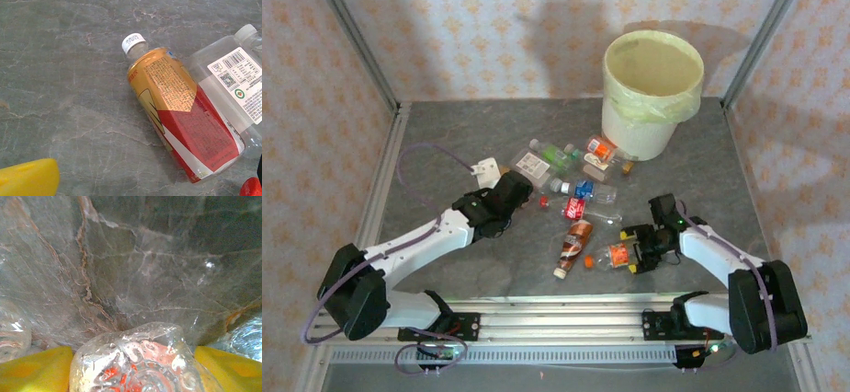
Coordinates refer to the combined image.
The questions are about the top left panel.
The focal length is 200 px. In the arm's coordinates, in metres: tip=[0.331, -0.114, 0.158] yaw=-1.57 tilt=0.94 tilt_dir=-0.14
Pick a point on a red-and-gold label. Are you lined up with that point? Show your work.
Red-and-gold label: pixel (183, 114)
Spot straight below the gripper: (135, 180)
Gap right in the picture ≈ 0.039 m
Gap up in the picture ≈ 0.056 m
Picture right, in the arm's axes = (cos(yaw), sin(yaw)) = (cos(-1.57), sin(-1.57)) = (0.001, -1.000)
Picture up, in the arm's axes = (-sin(yaw), cos(yaw)) = (1.000, 0.001)
Move = gap right · picture right + gap up · picture up = 0.039 · (0.001, -1.000) + 0.056 · (1.000, 0.001) = (0.056, -0.039) m
Target = tip + move = (0.331, -0.114) + (0.056, -0.039) = (0.387, -0.153) m
Distance to move = √(0.056² + (-0.039)²) = 0.068 m
Lined up (within 0.02 m)? 0.068 ≥ 0.02, so no
